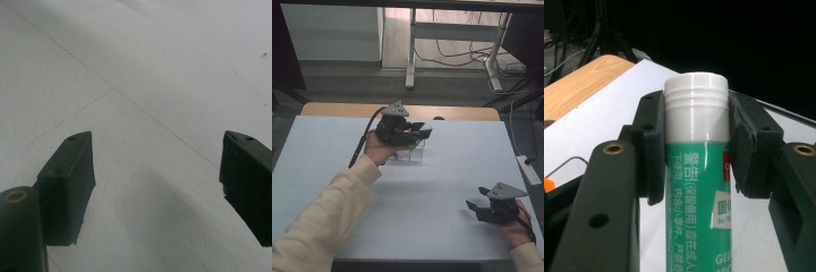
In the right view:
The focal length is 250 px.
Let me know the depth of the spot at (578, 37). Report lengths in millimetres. It's about 1687 millimetres away.
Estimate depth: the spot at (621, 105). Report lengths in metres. It's about 0.408 metres away.
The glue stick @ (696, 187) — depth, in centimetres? The camera is 9.0 centimetres from the glue stick @ (696, 187).
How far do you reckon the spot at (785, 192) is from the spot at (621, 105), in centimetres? Approximately 36.3 centimetres.
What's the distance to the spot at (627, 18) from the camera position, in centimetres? That's 132.6 centimetres.
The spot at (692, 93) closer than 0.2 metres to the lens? yep
